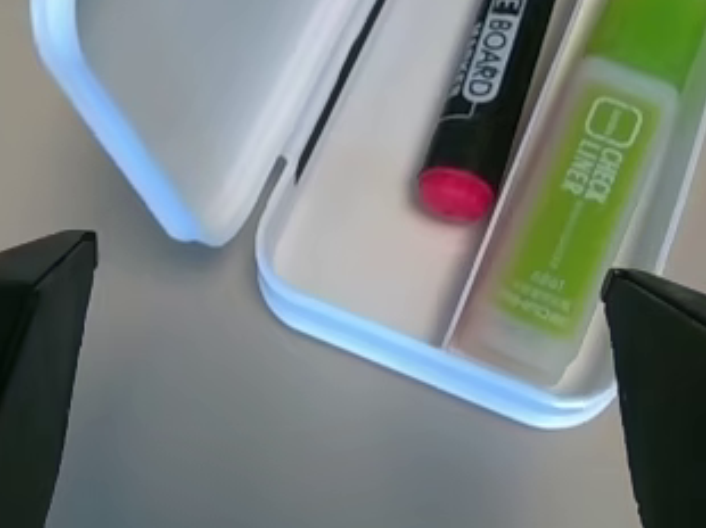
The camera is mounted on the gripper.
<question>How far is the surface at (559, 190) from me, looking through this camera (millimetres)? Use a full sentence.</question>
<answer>Along the camera's viewing axis, the surface at (559, 190) is 206 mm out.</answer>
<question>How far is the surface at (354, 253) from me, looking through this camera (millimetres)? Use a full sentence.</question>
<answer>Along the camera's viewing axis, the surface at (354, 253) is 209 mm out.</answer>
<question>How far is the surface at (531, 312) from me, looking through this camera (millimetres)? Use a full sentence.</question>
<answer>Along the camera's viewing axis, the surface at (531, 312) is 196 mm out.</answer>
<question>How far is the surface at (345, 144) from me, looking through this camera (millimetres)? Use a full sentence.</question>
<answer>Along the camera's viewing axis, the surface at (345, 144) is 221 mm out.</answer>
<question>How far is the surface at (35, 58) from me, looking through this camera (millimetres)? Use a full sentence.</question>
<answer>Along the camera's viewing axis, the surface at (35, 58) is 234 mm out.</answer>
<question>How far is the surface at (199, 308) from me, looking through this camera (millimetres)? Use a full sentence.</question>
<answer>Along the camera's viewing axis, the surface at (199, 308) is 207 mm out.</answer>
